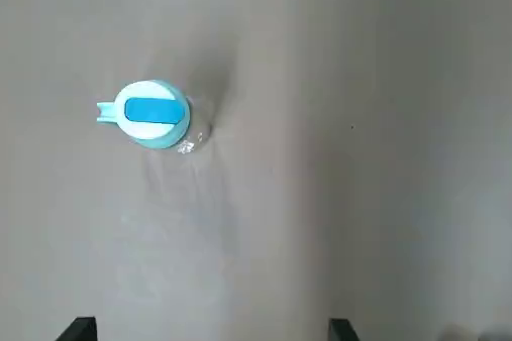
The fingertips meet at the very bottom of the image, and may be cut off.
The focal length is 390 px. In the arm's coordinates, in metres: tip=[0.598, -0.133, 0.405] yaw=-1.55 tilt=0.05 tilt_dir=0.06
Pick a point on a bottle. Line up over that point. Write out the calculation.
Bottle: pixel (151, 111)
Where the gripper would land: (235, 210)
Gap right in the image ≈ -0.071 m
Gap up in the image ≈ 0.113 m
Image right, in the arm's axes = (cos(yaw), sin(yaw)) = (cos(-1.55), sin(-1.55)) = (0.021, -1.000)
Image up, in the arm's axes = (-sin(yaw), cos(yaw)) = (1.000, 0.021)
Move = gap right * image right + gap up * image up = -0.071 * (0.021, -1.000) + 0.113 * (1.000, 0.021) = (0.112, 0.073) m
New position = tip + move = (0.598, -0.133) + (0.112, 0.073) = (0.710, -0.060) m
Distance to move = sqrt(0.112^2 + 0.073^2) = 0.134 m
Lined up already (within 0.02 m)? 0.134 >= 0.02, so no
